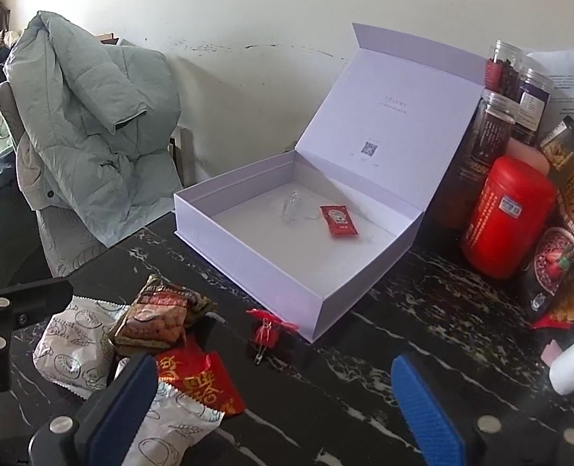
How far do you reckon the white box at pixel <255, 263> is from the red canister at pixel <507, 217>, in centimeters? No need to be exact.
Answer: 32 centimetres
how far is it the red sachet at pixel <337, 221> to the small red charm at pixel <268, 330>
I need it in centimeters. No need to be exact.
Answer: 21 centimetres
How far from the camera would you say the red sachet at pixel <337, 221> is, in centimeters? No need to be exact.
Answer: 45 centimetres
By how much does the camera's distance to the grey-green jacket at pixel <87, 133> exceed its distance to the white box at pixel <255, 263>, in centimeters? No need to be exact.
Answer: 40 centimetres
